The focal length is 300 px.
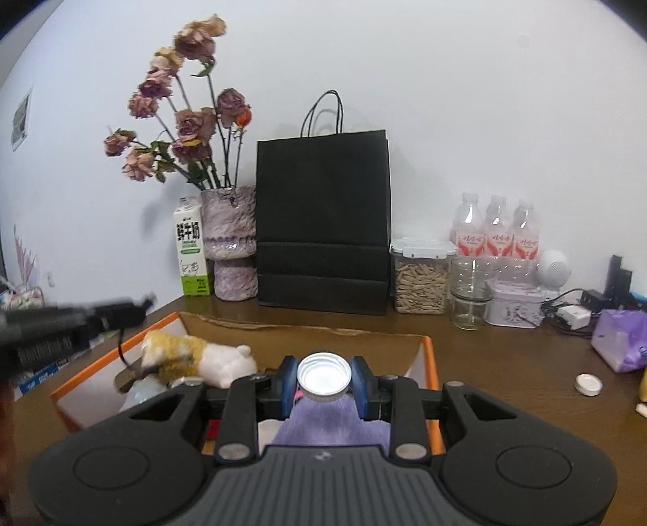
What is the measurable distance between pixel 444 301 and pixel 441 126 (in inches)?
13.93

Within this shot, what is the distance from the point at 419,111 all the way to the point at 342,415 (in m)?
0.572

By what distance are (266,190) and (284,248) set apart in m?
0.117

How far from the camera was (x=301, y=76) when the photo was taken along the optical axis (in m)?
0.546

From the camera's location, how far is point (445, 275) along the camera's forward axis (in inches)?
19.89

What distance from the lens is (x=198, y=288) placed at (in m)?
0.675

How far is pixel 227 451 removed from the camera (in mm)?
56

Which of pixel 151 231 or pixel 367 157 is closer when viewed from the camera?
pixel 367 157

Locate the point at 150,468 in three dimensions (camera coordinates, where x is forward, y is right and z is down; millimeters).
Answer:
(44, -34, 35)

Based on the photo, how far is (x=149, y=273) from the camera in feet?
2.766

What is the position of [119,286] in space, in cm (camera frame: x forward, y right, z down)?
(91.2, -74.4, -2.0)

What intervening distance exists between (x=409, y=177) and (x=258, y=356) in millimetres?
451

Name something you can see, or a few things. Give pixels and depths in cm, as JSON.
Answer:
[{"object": "white ribbed plastic cap", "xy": [324, 377], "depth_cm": 12.1}, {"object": "orange cardboard box", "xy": [433, 364], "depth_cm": 25.4}]

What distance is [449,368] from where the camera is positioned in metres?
0.369

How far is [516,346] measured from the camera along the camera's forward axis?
0.402 meters

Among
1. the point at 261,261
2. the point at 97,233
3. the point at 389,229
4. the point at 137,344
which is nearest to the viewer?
the point at 137,344

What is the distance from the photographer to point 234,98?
1.422 ft

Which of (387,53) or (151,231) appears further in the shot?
(151,231)
